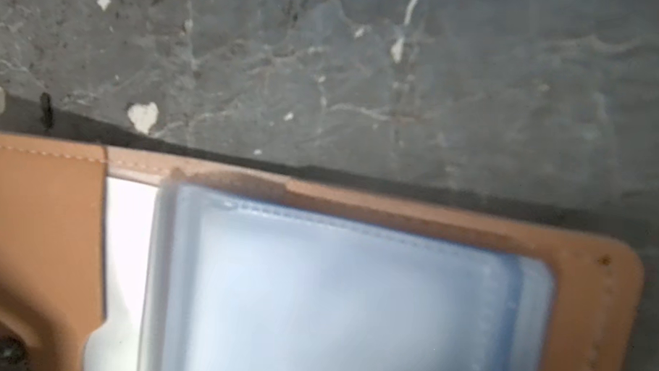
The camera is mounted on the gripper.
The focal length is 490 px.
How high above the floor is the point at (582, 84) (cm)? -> 0.0 cm
